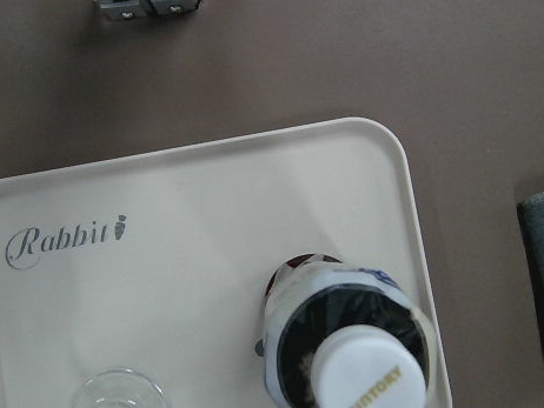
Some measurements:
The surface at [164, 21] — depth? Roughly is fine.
370 mm

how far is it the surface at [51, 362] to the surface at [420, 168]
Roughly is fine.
281 mm

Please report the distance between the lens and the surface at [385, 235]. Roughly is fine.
362 mm

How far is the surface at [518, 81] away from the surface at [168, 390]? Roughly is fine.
309 mm

